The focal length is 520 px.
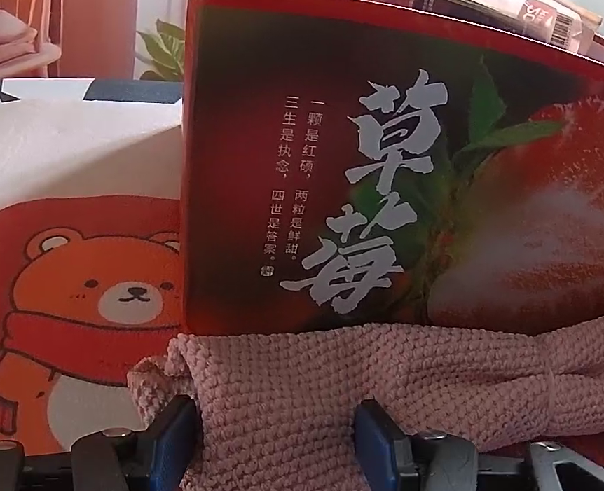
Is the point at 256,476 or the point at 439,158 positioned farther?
the point at 439,158

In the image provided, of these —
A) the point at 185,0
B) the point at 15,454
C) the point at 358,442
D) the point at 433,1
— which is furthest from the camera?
the point at 185,0

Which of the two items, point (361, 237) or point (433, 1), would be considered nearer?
point (361, 237)

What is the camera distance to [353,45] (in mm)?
135

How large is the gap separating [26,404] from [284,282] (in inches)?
4.01

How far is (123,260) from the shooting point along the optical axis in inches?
9.16

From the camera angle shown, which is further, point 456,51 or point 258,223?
point 258,223

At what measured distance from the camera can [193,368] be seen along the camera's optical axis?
145 mm

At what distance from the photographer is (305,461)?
0.140 metres

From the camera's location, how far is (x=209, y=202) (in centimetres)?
15.8

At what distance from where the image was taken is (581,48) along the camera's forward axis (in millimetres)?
323

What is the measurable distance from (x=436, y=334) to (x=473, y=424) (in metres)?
0.037

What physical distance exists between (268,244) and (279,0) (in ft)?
0.256

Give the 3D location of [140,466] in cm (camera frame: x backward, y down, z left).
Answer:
(-9.2, 4.3, 3.1)

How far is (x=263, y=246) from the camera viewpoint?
17.1 centimetres

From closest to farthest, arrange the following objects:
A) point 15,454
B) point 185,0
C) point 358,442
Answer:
1. point 15,454
2. point 358,442
3. point 185,0

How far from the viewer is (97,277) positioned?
220 millimetres

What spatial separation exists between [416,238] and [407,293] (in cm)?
2.5

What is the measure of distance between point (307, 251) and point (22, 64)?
0.652m

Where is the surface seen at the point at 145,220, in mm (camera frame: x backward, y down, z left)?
(-261, -14, 80)

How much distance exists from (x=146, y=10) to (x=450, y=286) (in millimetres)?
692

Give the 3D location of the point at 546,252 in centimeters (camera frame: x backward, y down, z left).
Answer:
(-19.0, 0.1, -9.6)

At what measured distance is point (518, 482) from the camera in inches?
3.50
